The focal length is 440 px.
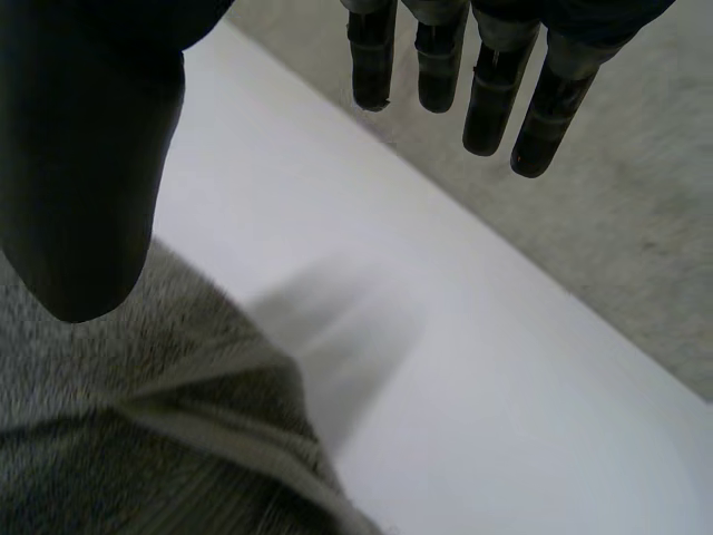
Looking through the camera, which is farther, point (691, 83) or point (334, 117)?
point (334, 117)

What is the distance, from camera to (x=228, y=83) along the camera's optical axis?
0.54 metres

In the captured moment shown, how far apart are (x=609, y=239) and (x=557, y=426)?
303 millimetres

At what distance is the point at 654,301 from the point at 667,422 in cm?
16.8

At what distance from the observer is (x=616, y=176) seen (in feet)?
1.73

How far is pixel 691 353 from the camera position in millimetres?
547

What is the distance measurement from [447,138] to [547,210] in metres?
0.17

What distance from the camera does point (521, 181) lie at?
1.898ft

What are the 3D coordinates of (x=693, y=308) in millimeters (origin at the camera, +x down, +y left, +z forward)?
(54, -416, 530)

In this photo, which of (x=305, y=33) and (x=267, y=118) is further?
(x=305, y=33)

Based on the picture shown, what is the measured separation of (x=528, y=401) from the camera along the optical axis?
36.1cm

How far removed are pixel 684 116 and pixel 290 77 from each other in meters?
0.51

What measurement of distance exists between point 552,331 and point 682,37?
34.1cm

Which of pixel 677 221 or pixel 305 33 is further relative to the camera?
pixel 305 33

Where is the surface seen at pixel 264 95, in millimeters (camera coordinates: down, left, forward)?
(-219, 114, 569)

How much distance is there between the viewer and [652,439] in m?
0.40

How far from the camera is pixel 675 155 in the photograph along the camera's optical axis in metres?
0.49

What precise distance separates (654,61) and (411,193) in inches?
11.89

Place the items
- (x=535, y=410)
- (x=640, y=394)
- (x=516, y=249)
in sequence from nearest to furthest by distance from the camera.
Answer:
1. (x=535, y=410)
2. (x=640, y=394)
3. (x=516, y=249)

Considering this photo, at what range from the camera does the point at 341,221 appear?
448 millimetres

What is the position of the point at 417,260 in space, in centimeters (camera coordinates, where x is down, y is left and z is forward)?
(-0.4, -6.9, 47.2)

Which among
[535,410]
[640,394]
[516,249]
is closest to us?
[535,410]

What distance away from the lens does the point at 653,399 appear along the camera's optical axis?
0.47m
